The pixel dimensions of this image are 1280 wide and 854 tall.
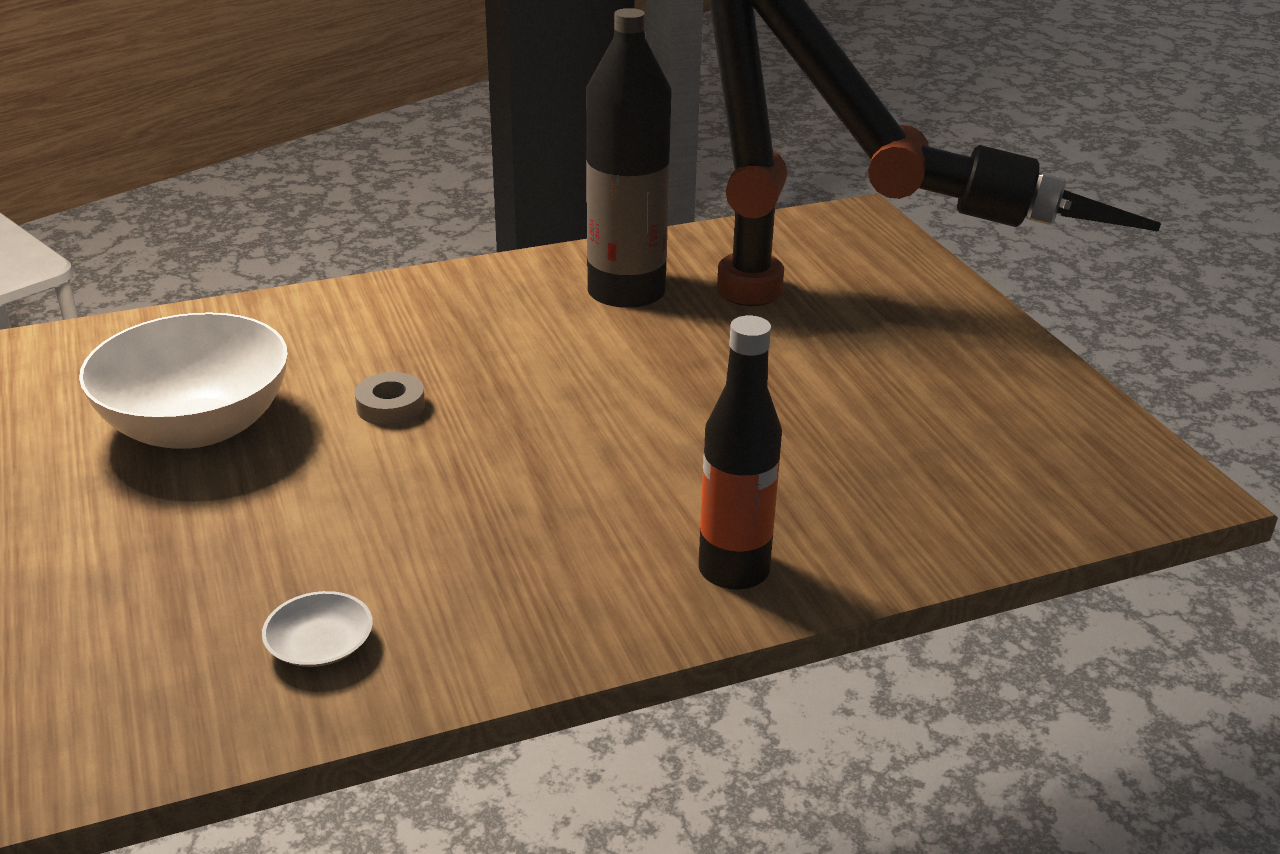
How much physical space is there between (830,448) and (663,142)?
37.5cm

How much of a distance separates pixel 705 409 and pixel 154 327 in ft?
1.777

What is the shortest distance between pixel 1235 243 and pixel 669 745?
7.930 feet

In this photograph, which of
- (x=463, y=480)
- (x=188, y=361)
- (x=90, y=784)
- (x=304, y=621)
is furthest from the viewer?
(x=188, y=361)

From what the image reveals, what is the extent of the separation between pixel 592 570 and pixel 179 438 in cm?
39.5

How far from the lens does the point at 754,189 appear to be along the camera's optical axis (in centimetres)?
146.1

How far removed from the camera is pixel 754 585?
1.142 meters

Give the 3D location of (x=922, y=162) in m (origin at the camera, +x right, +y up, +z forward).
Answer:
(0.282, 0.264, 1.389)

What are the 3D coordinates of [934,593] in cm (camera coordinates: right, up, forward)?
(24.1, -13.6, 113.9)

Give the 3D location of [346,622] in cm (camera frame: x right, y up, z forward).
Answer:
(-23.0, -15.3, 109.2)

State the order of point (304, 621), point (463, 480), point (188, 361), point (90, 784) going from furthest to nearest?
point (188, 361)
point (463, 480)
point (304, 621)
point (90, 784)

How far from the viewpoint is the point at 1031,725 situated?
2284mm

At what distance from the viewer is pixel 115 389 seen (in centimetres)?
131.9

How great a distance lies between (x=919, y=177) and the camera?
1.395 m

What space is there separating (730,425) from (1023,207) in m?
0.500

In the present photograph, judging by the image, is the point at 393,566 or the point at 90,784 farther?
the point at 393,566

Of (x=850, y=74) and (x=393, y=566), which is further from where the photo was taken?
(x=850, y=74)

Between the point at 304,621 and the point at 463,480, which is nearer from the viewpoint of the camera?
the point at 304,621

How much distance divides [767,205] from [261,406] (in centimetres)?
56.1

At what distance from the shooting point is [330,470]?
1.268m

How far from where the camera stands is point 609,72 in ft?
4.598

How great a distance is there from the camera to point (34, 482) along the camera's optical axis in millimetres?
1246

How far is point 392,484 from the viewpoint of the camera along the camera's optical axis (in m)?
1.252
